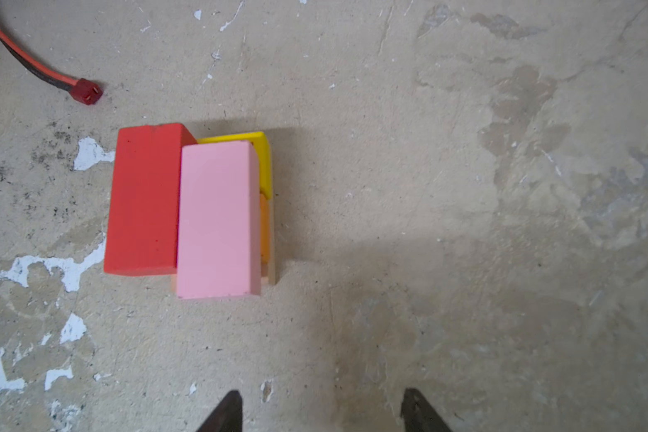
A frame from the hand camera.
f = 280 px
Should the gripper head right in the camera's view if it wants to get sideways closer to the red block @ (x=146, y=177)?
No.
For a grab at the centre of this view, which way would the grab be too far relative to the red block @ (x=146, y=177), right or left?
Right.
